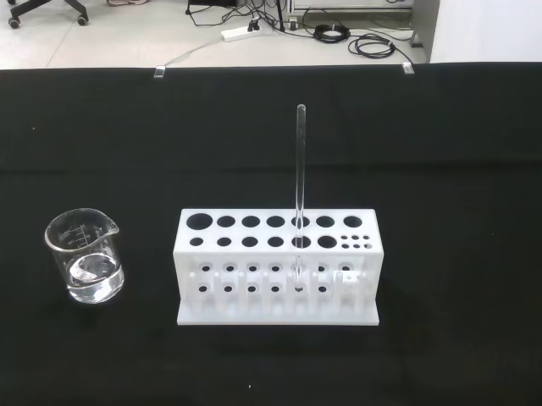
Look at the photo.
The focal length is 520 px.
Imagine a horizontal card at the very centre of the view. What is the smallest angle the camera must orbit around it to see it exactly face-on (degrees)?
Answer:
48 deg
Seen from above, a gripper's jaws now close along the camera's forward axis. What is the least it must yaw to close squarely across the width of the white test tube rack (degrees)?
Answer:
2 deg
